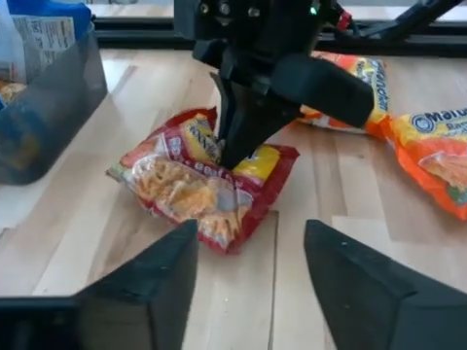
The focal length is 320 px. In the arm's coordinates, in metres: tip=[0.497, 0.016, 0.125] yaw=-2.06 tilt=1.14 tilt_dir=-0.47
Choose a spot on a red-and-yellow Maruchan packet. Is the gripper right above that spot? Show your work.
Red-and-yellow Maruchan packet: pixel (185, 189)
Going straight down, the gripper lands at: (248, 348)
Offset right in the picture ~ -0.044 m
Offset up in the picture ~ 0.106 m
Picture right, in the arm's axes = (cos(yaw), sin(yaw)) = (cos(-2.06), sin(-2.06)) = (-0.470, -0.883)
Picture up, in the arm's axes = (-sin(yaw), cos(yaw)) = (0.883, -0.470)
Move = offset right * picture right + offset up * picture up = -0.044 * (-0.470, -0.883) + 0.106 * (0.883, -0.470) = (0.114, -0.011) m
Goal = tip + move = (0.497, 0.016) + (0.114, -0.011) = (0.611, 0.005) m
Distance to move = sqrt(0.114**2 + (-0.011)**2) = 0.115 m
Lined up (within 0.02 m)? 0.115 >= 0.02, so no
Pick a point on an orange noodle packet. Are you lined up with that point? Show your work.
Orange noodle packet: pixel (364, 67)
Going straight down, the gripper lands at: (248, 348)
Offset right in the picture ~ 0.147 m
Offset up in the picture ~ 0.279 m
Picture right, in the arm's axes = (cos(yaw), sin(yaw)) = (cos(-2.06), sin(-2.06)) = (-0.470, -0.883)
Picture up, in the arm's axes = (-sin(yaw), cos(yaw)) = (0.883, -0.470)
Move = offset right * picture right + offset up * picture up = 0.147 * (-0.470, -0.883) + 0.279 * (0.883, -0.470) = (0.177, -0.261) m
Goal = tip + move = (0.497, 0.016) + (0.177, -0.261) = (0.674, -0.245) m
Distance to move = sqrt(0.177**2 + (-0.261)**2) = 0.315 m
Lined up (within 0.02 m)? 0.315 >= 0.02, so no
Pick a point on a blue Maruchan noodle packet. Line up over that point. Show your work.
Blue Maruchan noodle packet: pixel (24, 30)
Going straight down, the gripper lands at: (248, 348)
Offset right in the picture ~ -0.202 m
Offset up in the picture ~ 0.248 m
Picture right, in the arm's axes = (cos(yaw), sin(yaw)) = (cos(-2.06), sin(-2.06)) = (-0.470, -0.883)
Picture up, in the arm's axes = (-sin(yaw), cos(yaw)) = (0.883, -0.470)
Move = offset right * picture right + offset up * picture up = -0.202 * (-0.470, -0.883) + 0.248 * (0.883, -0.470) = (0.314, 0.062) m
Goal = tip + move = (0.497, 0.016) + (0.314, 0.062) = (0.811, 0.078) m
Distance to move = sqrt(0.314**2 + 0.062**2) = 0.320 m
Already lined up (within 0.02 m)? 0.320 >= 0.02, so no
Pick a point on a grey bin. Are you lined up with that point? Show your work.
Grey bin: pixel (14, 144)
Going straight down, the gripper lands at: (248, 348)
Offset right in the picture ~ -0.198 m
Offset up in the picture ~ 0.152 m
Picture right, in the arm's axes = (cos(yaw), sin(yaw)) = (cos(-2.06), sin(-2.06)) = (-0.470, -0.883)
Picture up, in the arm's axes = (-sin(yaw), cos(yaw)) = (0.883, -0.470)
Move = offset right * picture right + offset up * picture up = -0.198 * (-0.470, -0.883) + 0.152 * (0.883, -0.470) = (0.227, 0.103) m
Goal = tip + move = (0.497, 0.016) + (0.227, 0.103) = (0.724, 0.119) m
Distance to move = sqrt(0.227**2 + 0.103**2) = 0.249 m
Lined up (within 0.02 m)? 0.249 >= 0.02, so no
